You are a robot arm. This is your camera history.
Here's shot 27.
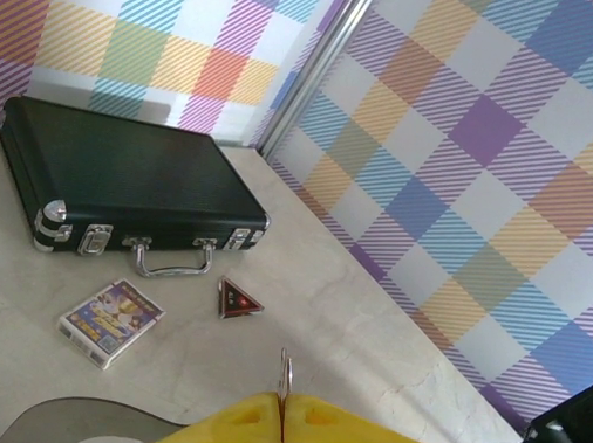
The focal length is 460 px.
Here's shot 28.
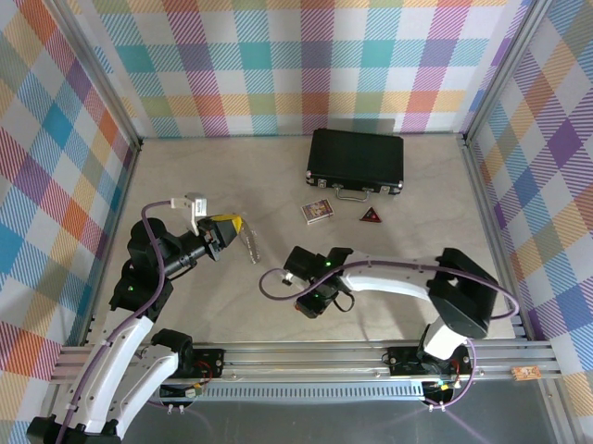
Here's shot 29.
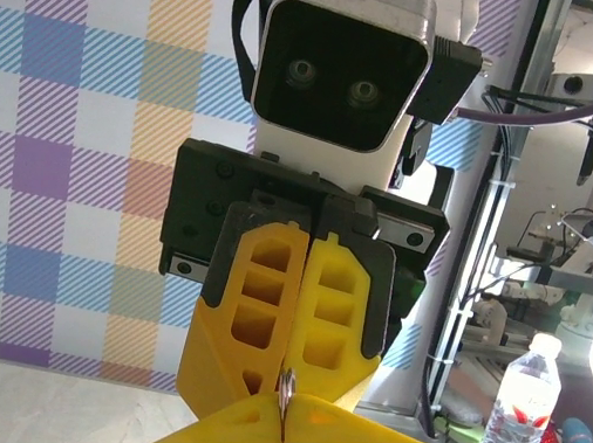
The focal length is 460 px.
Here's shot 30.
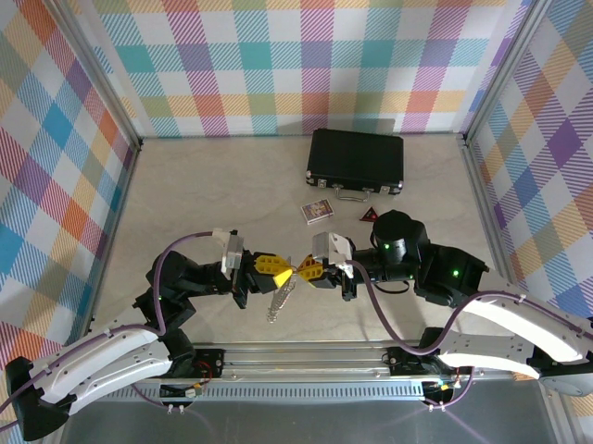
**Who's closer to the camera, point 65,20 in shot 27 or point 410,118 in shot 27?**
point 65,20 in shot 27

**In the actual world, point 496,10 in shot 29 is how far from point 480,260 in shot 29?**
371 millimeters

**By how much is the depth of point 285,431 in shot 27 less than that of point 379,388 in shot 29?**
719 millimeters

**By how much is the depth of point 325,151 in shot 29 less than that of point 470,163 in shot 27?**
619 millimeters

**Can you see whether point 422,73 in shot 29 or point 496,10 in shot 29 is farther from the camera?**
point 496,10 in shot 29

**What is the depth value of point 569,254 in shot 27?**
726 millimeters

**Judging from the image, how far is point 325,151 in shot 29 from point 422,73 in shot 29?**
67 millimeters

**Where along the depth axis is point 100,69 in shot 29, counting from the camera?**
683 millimeters

